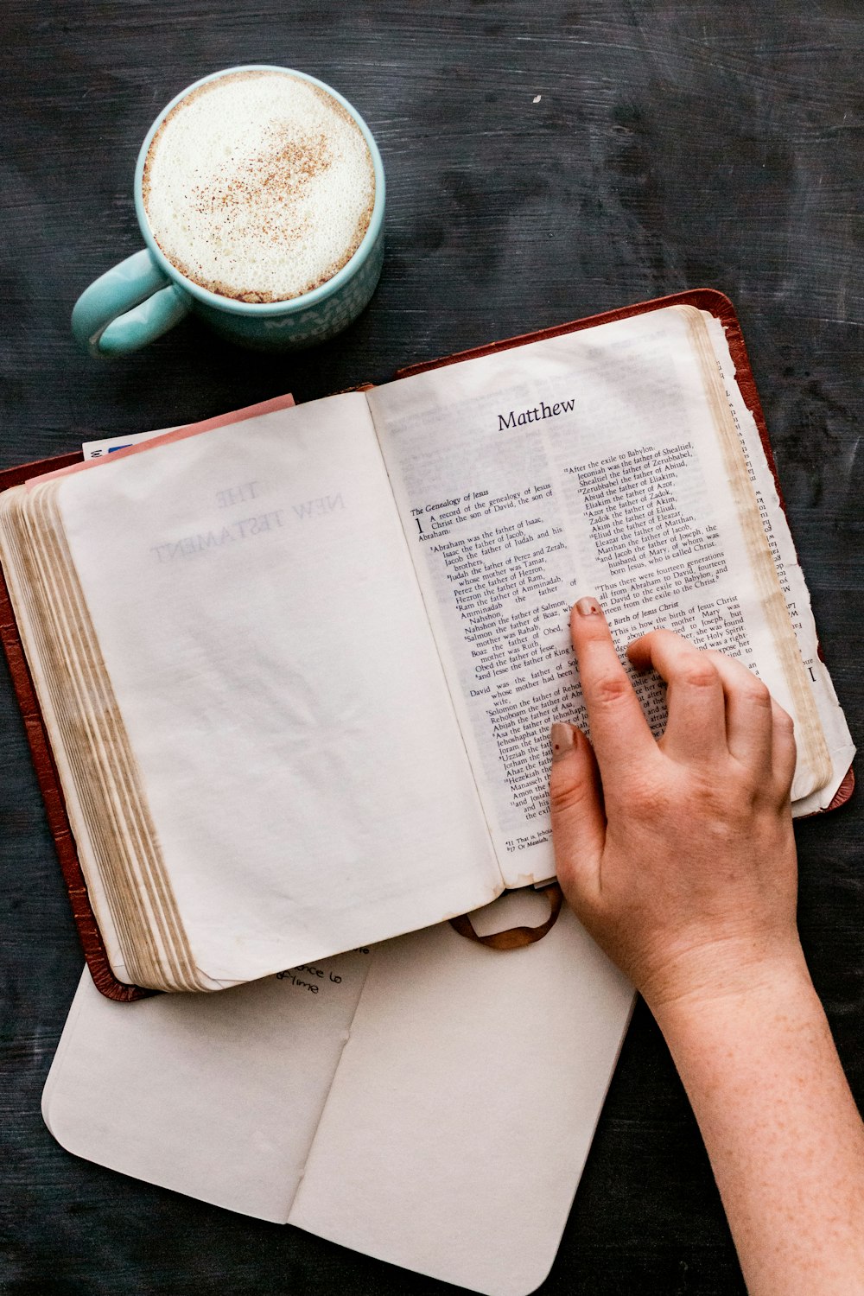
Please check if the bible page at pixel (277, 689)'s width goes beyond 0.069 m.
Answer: yes
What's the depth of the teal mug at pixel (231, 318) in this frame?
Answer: 0.403 m
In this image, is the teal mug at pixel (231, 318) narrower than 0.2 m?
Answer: yes
